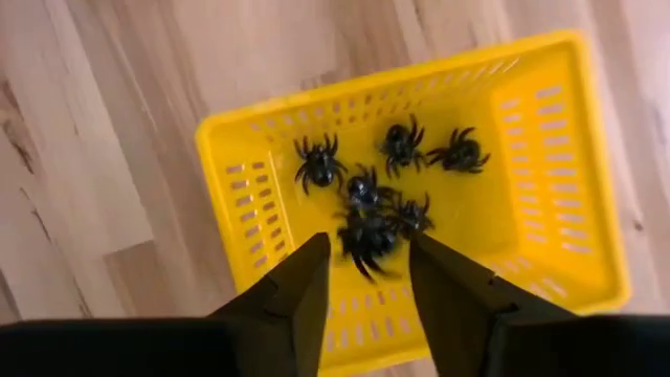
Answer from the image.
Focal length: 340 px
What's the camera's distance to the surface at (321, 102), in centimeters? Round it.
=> Around 13 centimeters.
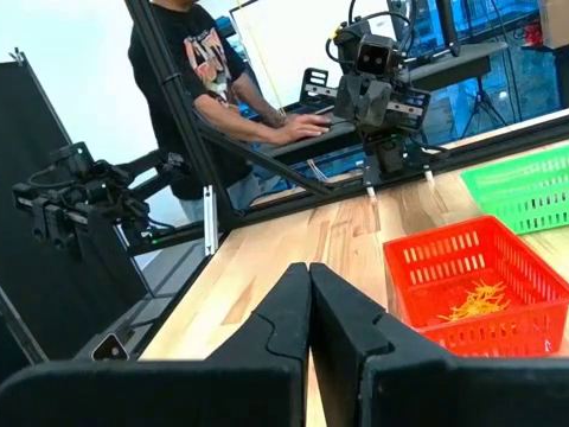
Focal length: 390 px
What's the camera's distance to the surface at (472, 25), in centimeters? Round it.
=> Around 311 centimeters.
